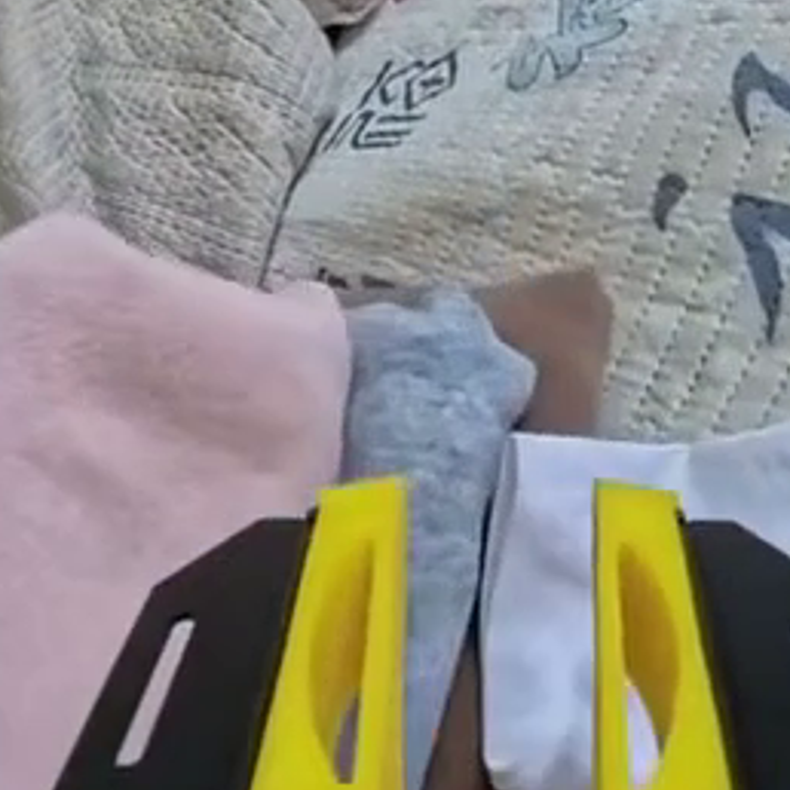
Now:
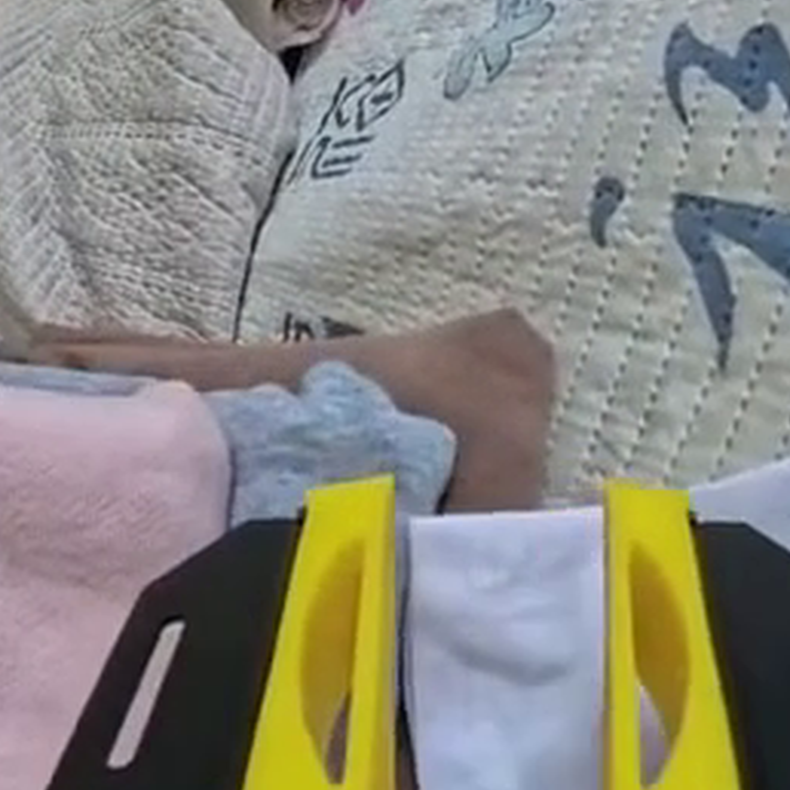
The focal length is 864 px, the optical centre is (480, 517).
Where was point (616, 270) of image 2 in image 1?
[674, 252]
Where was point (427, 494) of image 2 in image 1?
[511, 414]
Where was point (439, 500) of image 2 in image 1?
[519, 422]
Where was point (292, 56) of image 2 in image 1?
[334, 33]
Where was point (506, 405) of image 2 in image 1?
[579, 351]
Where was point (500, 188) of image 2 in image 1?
[565, 172]
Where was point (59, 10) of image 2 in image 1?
out of view
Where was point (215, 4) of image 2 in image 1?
out of view
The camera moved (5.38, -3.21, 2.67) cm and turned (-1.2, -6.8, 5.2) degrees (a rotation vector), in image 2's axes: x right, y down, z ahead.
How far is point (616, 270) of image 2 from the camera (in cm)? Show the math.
Match in image 1: (674, 252)
Lens distortion: too large to triangulate
Estimated depth ~ 25.8 cm
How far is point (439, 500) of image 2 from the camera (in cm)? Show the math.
Match in image 1: (519, 422)
Lens distortion: small
Corrected for the turn = (519, 422) rotated by (1.2, 6.8, -5.2) degrees = (613, 395)
Shift in x = 613 - 439 = 174 px
Pixels from centre = 613 - 480 = 133 px
Depth = (focal length * move right - pixels from centre * move ahead) / shift = (864 * 5.38 - 133 * 2.67) / 174 = (4648.32 - 355.11) / 174 = 4293.21 / 174 = 24.7 cm
